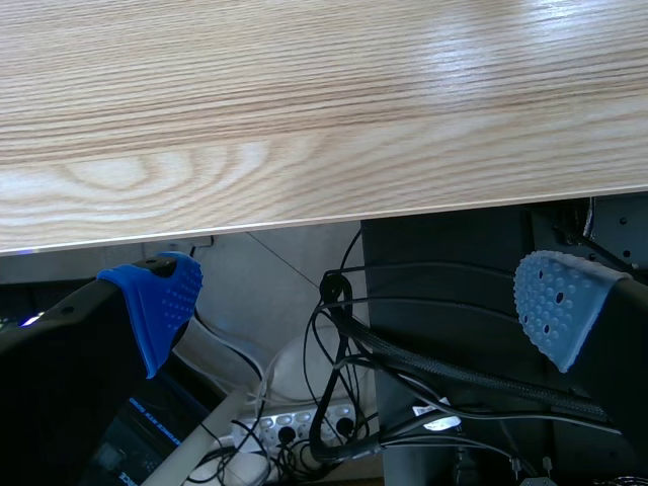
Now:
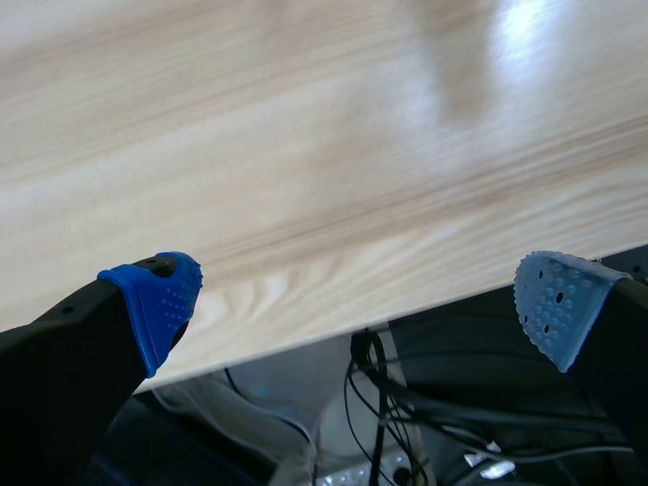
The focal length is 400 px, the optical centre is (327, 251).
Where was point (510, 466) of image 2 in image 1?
[455, 421]
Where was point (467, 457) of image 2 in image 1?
[415, 408]
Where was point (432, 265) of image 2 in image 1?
[433, 163]
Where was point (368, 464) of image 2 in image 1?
[314, 409]
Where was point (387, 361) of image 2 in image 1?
[354, 301]
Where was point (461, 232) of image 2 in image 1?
[473, 132]
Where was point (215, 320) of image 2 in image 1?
[175, 181]
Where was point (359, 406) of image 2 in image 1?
[317, 352]
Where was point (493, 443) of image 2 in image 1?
[444, 398]
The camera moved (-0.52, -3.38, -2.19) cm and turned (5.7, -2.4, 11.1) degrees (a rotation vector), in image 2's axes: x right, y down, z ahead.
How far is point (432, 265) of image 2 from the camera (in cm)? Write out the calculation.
Same point in image 1: (433, 163)
Lens distortion: small
With the camera's turn undone = (433, 163) rotated by (-5.7, 2.4, -11.1) degrees = (434, 183)
Shift in y = 183 - 265 = -82 px
Pixels from centre = 183 - 251 = -68 px
Depth = (focal length * move down - pixels from centre * move ahead) / shift = (400 * (-3.38) - (-68) * (-2.19)) / (-82) = (-1352 - 148.92) / (-82) = -1500.92 / (-82) = 18.3 cm
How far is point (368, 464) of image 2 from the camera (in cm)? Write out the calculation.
Same point in image 1: (314, 409)
Lens distortion: small
With the camera's turn undone = (314, 409) rotated by (-5.7, 2.4, -11.1) degrees = (367, 455)
Shift in y = 455 - 464 = -9 px, too small to triangulate
Depth ≈ 90.3 cm
